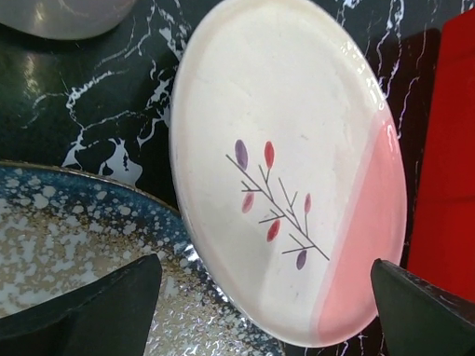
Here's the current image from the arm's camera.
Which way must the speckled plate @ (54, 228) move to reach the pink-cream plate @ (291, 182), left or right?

right

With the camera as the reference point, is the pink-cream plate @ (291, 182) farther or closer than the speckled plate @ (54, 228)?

farther

